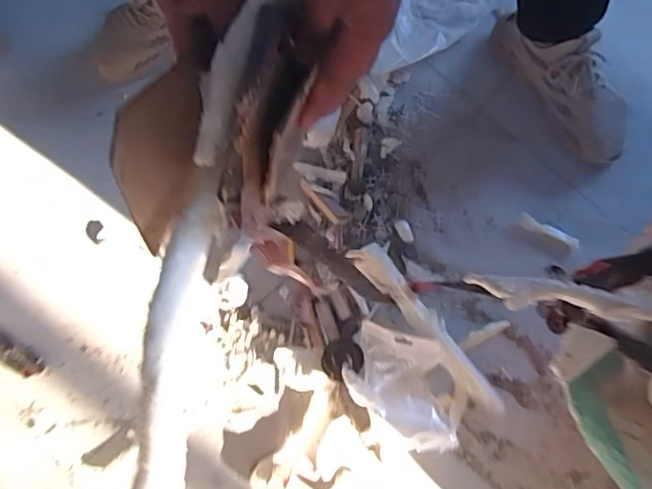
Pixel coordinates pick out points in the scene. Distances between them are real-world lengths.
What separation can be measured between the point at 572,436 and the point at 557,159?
0.399m

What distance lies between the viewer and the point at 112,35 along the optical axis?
2.779 ft

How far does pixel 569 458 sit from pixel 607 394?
0.314m

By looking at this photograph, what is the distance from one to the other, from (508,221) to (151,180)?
56.0 centimetres

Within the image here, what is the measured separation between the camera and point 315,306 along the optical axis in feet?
2.433

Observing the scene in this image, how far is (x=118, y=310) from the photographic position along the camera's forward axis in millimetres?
771

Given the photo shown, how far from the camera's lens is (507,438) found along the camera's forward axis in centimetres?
70.1

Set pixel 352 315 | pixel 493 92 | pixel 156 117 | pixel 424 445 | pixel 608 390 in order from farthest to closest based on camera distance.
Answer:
1. pixel 493 92
2. pixel 352 315
3. pixel 424 445
4. pixel 608 390
5. pixel 156 117

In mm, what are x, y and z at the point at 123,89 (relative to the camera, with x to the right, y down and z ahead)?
(-327, -251, 885)

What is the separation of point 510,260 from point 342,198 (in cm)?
26.1

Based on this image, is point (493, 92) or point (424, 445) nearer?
point (424, 445)

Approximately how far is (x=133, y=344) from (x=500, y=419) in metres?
0.511

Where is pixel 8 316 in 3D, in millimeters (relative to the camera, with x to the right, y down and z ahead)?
(-442, 100, 767)

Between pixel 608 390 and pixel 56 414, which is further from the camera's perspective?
pixel 56 414

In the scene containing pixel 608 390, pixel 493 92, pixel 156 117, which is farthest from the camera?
pixel 493 92

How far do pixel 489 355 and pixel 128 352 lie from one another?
49.9 cm

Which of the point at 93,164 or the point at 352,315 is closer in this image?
the point at 352,315

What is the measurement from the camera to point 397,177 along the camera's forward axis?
81.9 centimetres

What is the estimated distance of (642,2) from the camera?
1606mm

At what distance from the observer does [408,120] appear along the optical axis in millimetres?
847

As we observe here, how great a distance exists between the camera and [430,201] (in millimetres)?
807

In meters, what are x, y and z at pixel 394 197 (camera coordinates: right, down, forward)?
(0.104, -0.071, 0.809)

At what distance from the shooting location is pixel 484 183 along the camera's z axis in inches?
31.91
